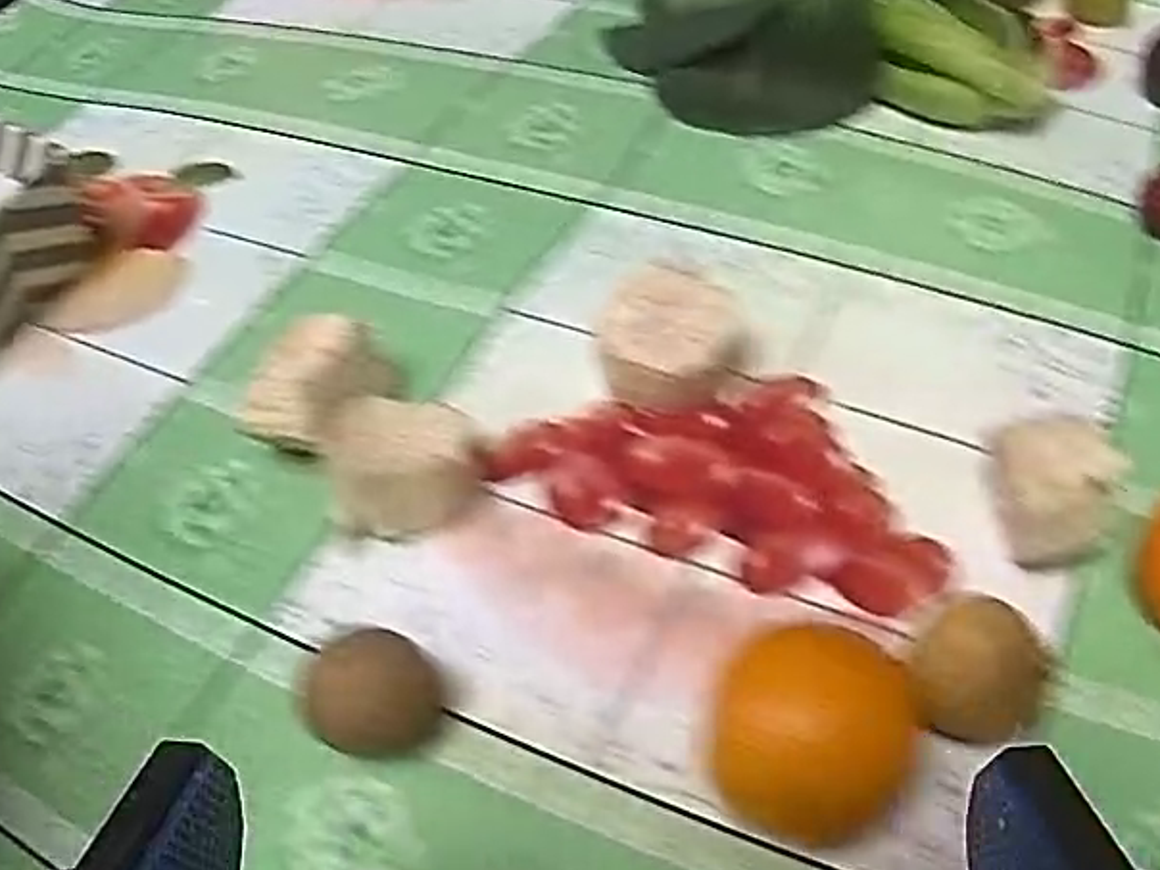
How broad is the small orange near <817, 715>?
3.0 cm.
